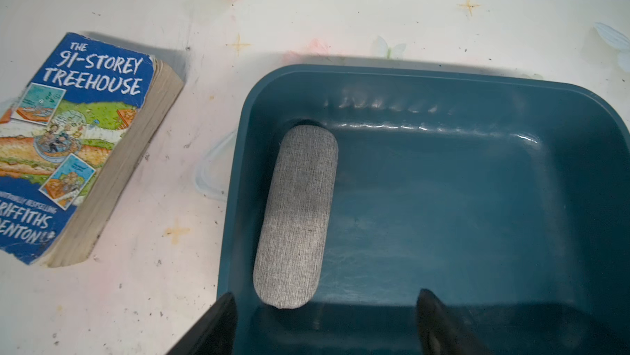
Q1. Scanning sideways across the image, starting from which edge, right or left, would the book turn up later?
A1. right

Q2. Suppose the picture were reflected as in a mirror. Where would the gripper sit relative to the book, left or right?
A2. left

